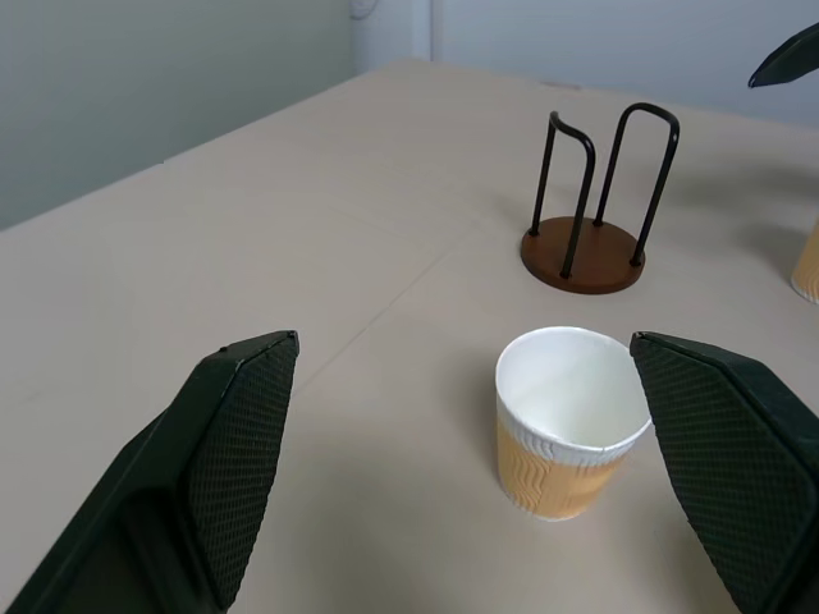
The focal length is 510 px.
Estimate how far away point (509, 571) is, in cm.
24.2
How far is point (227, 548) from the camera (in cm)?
6.9
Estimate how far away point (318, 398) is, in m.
0.322
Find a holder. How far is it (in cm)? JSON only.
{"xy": [602, 261], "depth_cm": 40.3}
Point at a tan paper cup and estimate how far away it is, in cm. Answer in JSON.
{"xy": [558, 450], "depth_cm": 21.0}
